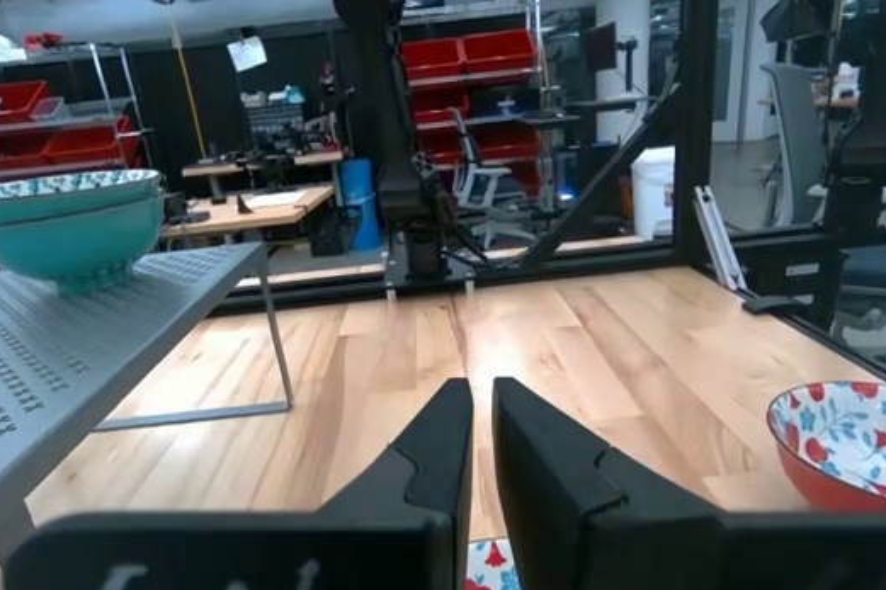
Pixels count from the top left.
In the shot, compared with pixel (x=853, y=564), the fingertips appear higher.
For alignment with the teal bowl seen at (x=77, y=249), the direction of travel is left.
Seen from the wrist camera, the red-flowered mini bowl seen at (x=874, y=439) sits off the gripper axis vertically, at 14 cm down.
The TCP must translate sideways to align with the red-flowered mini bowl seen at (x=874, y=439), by 26 cm right.
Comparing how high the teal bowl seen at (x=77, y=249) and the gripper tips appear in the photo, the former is higher.
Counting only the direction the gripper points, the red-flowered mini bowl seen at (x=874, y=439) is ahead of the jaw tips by 20 cm.
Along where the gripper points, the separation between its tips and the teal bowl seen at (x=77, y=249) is 23 cm.
